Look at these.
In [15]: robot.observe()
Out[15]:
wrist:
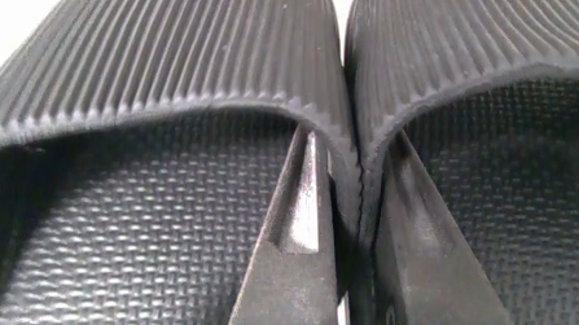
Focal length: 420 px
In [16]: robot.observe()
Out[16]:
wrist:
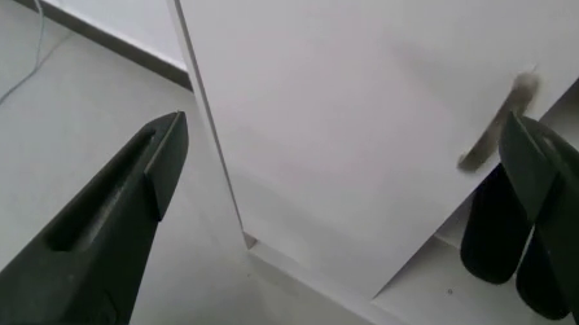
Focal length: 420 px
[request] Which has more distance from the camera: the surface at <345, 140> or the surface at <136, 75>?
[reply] surface at <136, 75>
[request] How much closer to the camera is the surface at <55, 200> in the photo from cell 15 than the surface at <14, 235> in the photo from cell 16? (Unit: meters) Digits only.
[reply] 0.879
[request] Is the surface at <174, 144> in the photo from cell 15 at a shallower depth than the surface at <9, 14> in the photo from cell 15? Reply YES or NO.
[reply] YES.
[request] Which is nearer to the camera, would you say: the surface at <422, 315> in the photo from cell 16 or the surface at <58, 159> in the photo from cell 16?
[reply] surface at <422, 315> in the photo from cell 16
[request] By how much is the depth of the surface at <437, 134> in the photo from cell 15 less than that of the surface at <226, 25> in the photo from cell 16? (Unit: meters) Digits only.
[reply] 0.204
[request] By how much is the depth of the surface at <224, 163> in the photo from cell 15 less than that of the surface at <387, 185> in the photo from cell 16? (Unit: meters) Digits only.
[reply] 0.268
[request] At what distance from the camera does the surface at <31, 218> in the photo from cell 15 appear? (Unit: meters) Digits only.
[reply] 0.111
